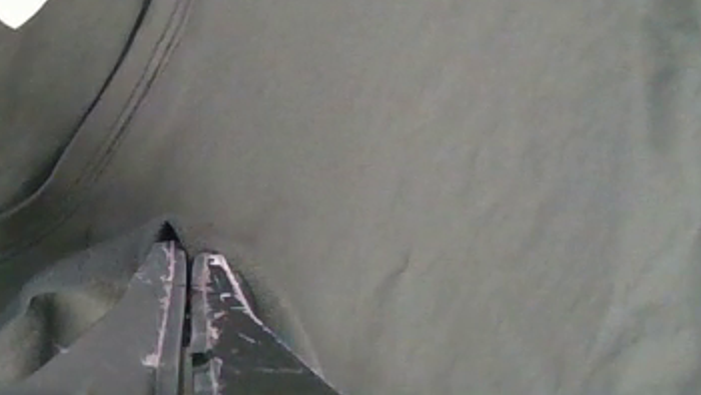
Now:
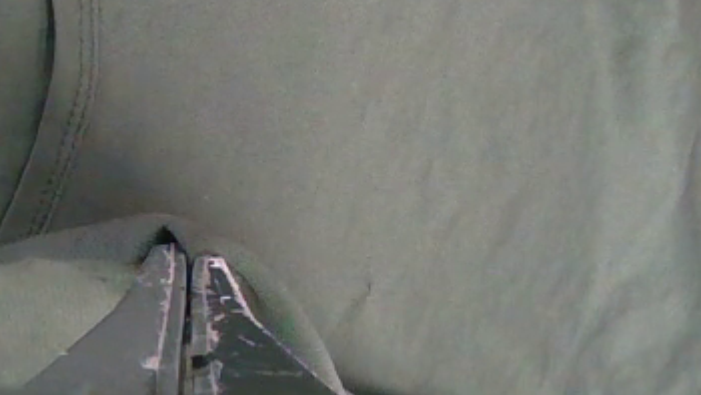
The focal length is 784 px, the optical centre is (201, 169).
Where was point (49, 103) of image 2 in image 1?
[146, 15]
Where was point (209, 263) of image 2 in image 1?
on the gripper
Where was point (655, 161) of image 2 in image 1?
[679, 193]
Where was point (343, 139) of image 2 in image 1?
[402, 109]
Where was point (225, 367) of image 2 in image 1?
on the gripper
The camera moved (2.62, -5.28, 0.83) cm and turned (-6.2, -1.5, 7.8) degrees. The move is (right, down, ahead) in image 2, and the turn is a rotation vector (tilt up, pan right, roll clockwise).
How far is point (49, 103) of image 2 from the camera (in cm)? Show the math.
In image 1: (146, 15)
Lens distortion: small
Without the rotation = (146, 15) rotated by (6.2, 1.5, -7.8) degrees = (139, -67)
Shift in y = -67 − 103 = -170 px
Pixels from centre = -67 − 169 = -236 px
Depth = (focal length × move down − pixels from centre × move ahead) ÷ shift = (784 × (-5.28) − (-236) × 0.83) ÷ (-170) = (-4139.52 − (-195.88)) ÷ (-170) = -3943.64 ÷ (-170) = 23.2 cm
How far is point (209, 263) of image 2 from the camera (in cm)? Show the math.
In image 1: it moves with the camera, so can't triangulate
Estimated depth ≈ 13.5 cm
